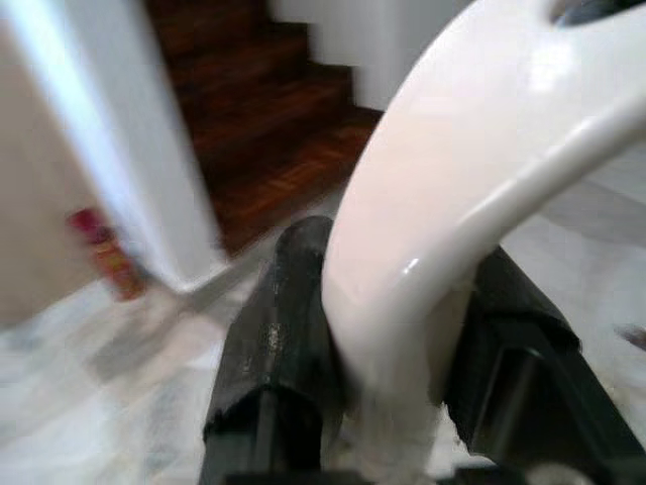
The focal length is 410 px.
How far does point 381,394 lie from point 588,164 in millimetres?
44

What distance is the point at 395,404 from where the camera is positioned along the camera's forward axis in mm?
65

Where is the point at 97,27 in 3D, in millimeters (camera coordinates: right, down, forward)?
(-468, -434, 843)

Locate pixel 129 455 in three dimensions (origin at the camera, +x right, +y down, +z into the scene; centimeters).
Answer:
(-43.3, 48.3, 91.1)

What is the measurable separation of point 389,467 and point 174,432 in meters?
1.02

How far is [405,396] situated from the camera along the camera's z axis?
64 mm

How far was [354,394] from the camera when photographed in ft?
0.21

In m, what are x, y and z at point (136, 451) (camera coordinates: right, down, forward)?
(-0.421, 0.478, 0.918)

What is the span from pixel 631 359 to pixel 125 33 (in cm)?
131.3

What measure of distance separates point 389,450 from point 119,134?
100.9 centimetres

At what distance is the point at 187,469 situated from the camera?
87.4cm

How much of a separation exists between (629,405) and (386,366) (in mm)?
1016

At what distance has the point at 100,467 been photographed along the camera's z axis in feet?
2.94

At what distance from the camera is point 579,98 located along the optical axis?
0.173 ft

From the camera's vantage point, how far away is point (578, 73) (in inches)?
2.08

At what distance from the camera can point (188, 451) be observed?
905 mm

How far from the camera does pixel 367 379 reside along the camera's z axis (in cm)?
6.1
